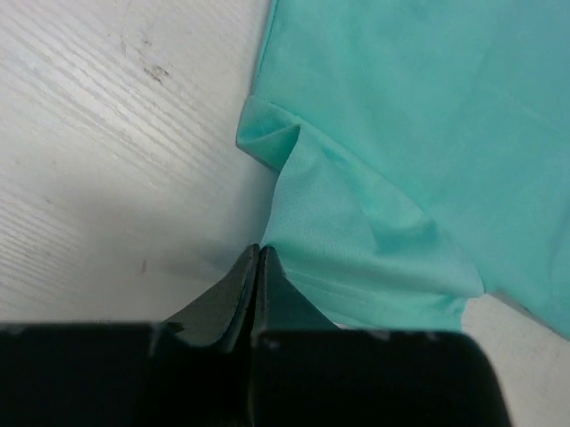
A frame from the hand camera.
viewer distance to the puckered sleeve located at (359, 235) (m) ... 0.19
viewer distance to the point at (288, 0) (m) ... 0.18
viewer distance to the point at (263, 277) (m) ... 0.11
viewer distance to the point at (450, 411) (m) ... 0.03
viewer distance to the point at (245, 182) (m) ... 0.18
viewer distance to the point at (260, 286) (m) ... 0.10
